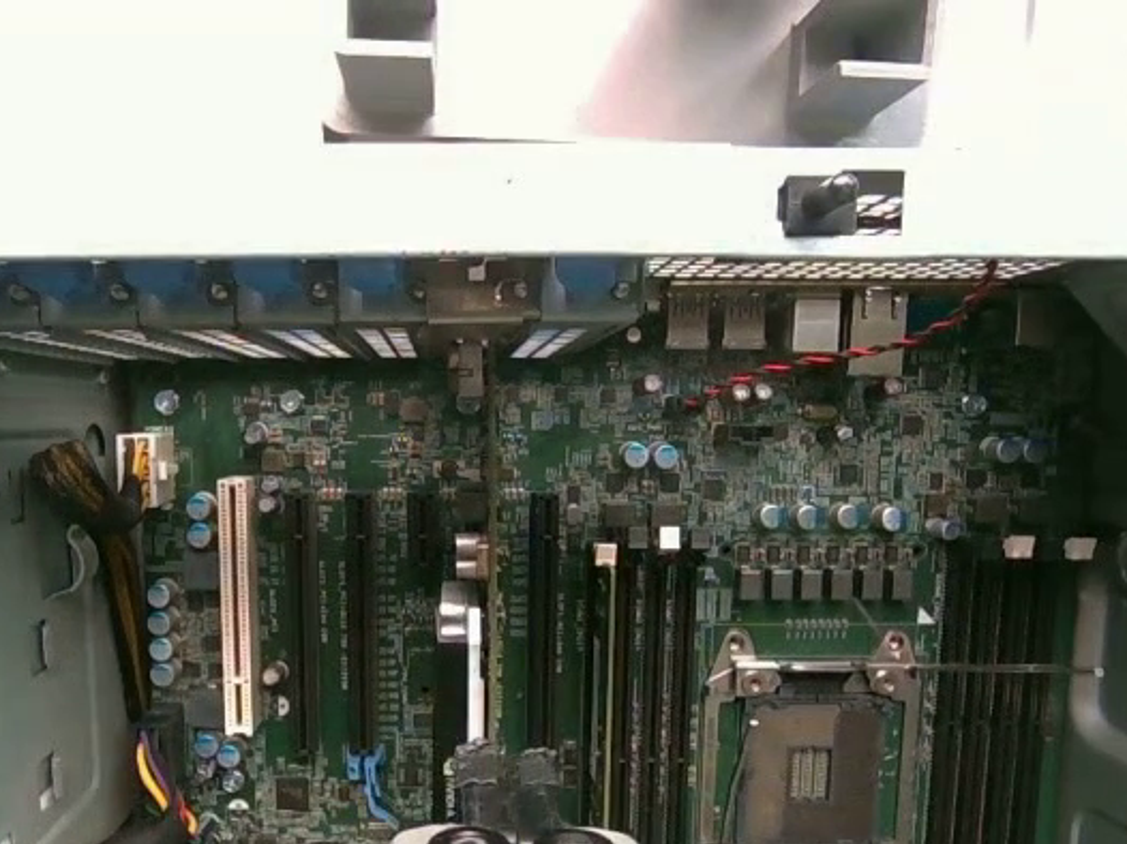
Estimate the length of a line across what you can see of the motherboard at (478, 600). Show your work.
True size ≈ 31.7 cm
Edge pixels: (148, 593), (1069, 613)
Size in the image = √((1069 − 148)² + (613 − 593)²) = 921 px
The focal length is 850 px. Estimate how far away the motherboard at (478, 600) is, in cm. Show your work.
Distance = focal length × true size / size in the image = 850 × 31.7 / 921 = 29.3 cm
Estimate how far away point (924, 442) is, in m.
0.28
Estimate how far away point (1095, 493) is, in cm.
28.3
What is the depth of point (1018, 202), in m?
0.13
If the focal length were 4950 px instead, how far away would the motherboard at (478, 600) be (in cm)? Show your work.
Distance = focal length × true size / size in the image = 4950 × 31.7 / 921 = 170.4 cm
